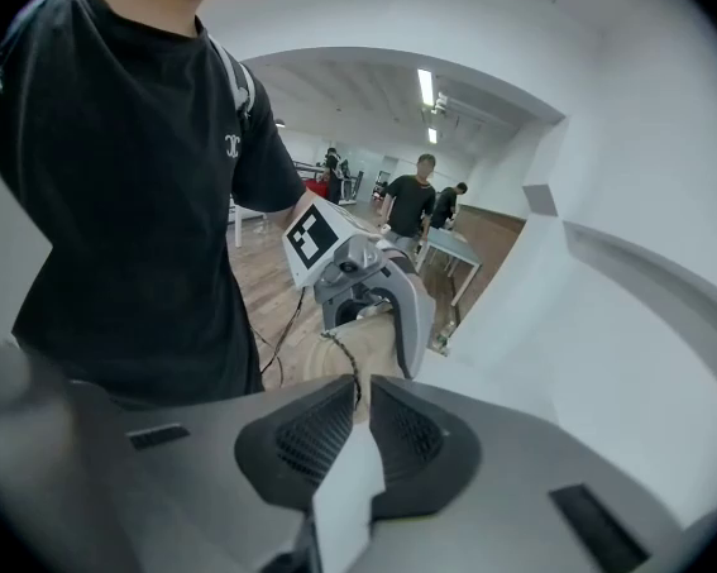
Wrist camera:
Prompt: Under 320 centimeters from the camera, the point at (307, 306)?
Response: Yes

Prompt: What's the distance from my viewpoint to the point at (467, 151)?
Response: 452.2 centimeters

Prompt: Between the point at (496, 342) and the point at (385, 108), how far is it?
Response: 639.4 centimeters

